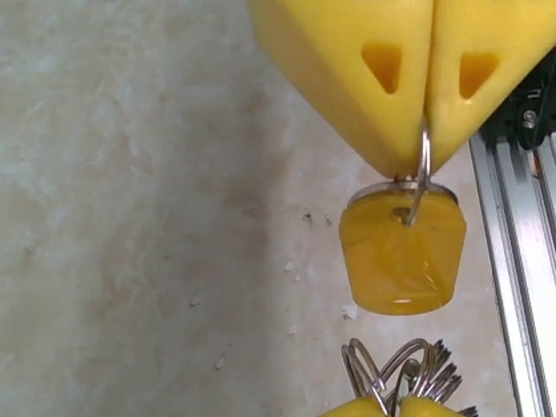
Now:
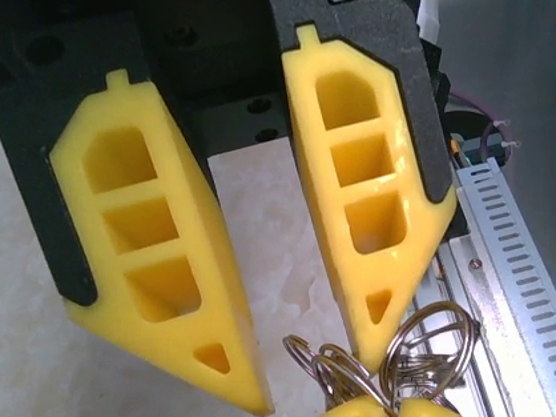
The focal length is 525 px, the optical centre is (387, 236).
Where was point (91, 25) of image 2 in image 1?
out of view
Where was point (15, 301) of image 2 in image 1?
[80, 153]
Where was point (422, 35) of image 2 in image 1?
out of view
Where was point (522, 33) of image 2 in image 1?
out of view
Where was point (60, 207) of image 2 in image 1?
moved
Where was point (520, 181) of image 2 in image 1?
out of view
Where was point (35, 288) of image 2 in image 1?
[100, 141]
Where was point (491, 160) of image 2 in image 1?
out of view
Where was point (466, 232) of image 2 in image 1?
out of view
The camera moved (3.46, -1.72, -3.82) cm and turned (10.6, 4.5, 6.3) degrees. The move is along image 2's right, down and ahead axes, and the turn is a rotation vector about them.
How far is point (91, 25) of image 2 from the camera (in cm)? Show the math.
Same point in image 1: out of view, so can't triangulate
Estimated depth: about 9.5 cm
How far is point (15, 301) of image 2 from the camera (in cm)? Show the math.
Same point in image 1: (80, 153)
Lens distortion: too large to triangulate
Estimated depth: about 46.5 cm
